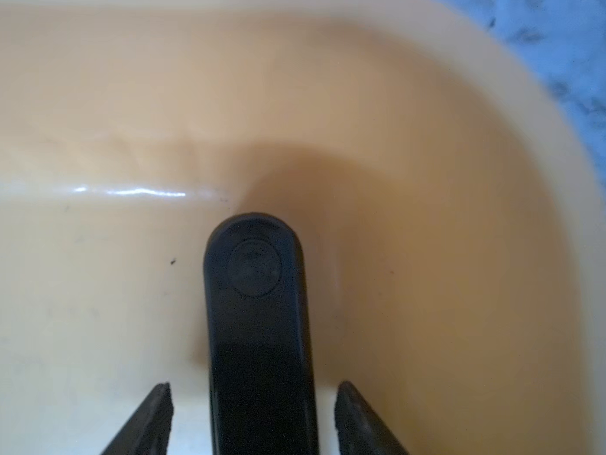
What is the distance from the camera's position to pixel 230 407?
8.2 cm

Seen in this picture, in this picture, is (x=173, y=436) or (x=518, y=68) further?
(x=518, y=68)

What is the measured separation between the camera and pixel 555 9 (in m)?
0.140

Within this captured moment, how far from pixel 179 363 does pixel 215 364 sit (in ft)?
0.094

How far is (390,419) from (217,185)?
0.347 ft

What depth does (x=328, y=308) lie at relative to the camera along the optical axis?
0.114m

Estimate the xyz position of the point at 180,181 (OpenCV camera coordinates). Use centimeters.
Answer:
(-4.5, -1.5, 10.0)

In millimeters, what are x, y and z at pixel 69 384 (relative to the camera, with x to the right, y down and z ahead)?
(-86, 54, 93)

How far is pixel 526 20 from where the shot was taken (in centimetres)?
13.7

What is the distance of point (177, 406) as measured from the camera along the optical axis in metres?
0.100

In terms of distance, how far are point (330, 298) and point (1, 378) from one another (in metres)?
0.125

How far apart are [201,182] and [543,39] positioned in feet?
0.489

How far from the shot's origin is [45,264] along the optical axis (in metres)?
0.092

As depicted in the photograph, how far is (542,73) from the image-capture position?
0.451 ft

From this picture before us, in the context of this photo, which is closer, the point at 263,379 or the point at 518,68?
the point at 263,379

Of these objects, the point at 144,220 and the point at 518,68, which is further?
the point at 518,68

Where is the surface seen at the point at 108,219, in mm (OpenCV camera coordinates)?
(-72, -3, 97)

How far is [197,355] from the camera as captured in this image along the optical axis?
0.336ft

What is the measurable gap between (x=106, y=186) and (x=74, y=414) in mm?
79

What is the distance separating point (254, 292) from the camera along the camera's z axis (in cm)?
8.4
